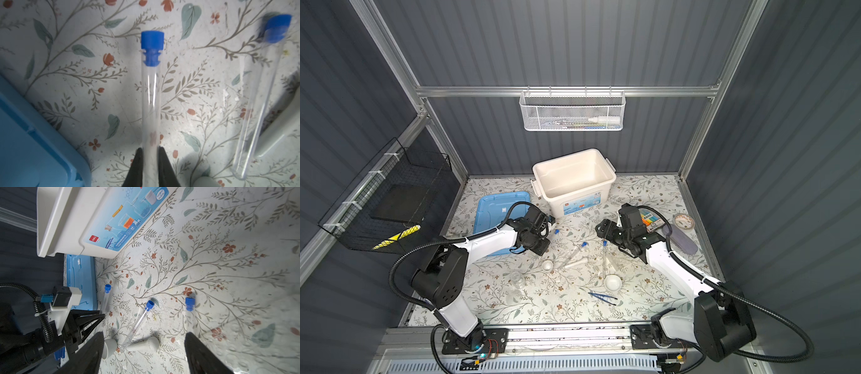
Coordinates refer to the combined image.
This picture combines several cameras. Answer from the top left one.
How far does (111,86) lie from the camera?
111 millimetres

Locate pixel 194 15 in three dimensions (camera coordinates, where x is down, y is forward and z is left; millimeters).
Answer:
(-73, 105, -45)

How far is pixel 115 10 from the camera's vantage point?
10.3 cm

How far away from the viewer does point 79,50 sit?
10.6cm

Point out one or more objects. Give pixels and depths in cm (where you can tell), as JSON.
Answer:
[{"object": "blue lid", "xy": [32, 146], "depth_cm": 10.9}, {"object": "tabletop", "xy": [81, 48], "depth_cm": 10.6}, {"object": "clear tube", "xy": [150, 100]}]

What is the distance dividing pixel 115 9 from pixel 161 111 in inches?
4.20

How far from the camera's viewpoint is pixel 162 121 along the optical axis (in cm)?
11.6

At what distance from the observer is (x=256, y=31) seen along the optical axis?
10.9 centimetres

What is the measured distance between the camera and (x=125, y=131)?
117mm

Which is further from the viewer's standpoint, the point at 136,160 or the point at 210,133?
the point at 210,133

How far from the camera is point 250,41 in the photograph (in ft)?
0.36

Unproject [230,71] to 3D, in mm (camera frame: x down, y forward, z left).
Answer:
(-22, 112, -86)

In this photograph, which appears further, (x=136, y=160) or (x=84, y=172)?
(x=84, y=172)

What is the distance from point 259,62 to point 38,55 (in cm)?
22.8

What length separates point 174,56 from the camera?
109mm

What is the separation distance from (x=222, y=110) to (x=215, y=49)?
0.206 feet

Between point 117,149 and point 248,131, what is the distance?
0.487 feet
